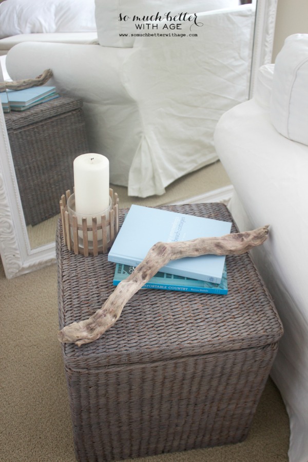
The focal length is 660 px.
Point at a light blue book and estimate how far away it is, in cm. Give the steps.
Position in the image: (168, 231)
Opposite edges: (119, 231), (225, 256)
Apparent size = sqrt((225 - 119)^2 + (256 - 231)^2) = 109 px
Physical size: about 22.7 cm
Depth = focal length * physical size / apparent size = 660 * 22.7 / 109 = 137.4 cm
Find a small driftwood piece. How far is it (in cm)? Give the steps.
Position in the image: (149, 271)
Opposite edges: (58, 336), (267, 225)
Apparent size = sqrt((267 - 58)^2 + (336 - 225)^2) = 237 px
Physical size: about 45.3 cm
Depth = focal length * physical size / apparent size = 660 * 45.3 / 237 = 126.2 cm
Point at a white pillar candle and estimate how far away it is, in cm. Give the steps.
Position in the image: (92, 189)
Opposite edges: (91, 153), (92, 240)
Apparent size = sqrt((92 - 91)^2 + (240 - 153)^2) = 87 px
Physical size: about 17.6 cm
Depth = focal length * physical size / apparent size = 660 * 17.6 / 87 = 133.5 cm
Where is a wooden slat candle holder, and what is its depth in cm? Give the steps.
Position in the image: (86, 229)
Opposite edges: (62, 224), (118, 231)
Apparent size = sqrt((118 - 62)^2 + (231 - 224)^2) = 56 px
Physical size: about 11.7 cm
Depth = focal length * physical size / apparent size = 660 * 11.7 / 56 = 137.9 cm
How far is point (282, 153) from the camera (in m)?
1.369
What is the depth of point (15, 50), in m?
1.640
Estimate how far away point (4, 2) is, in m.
1.612
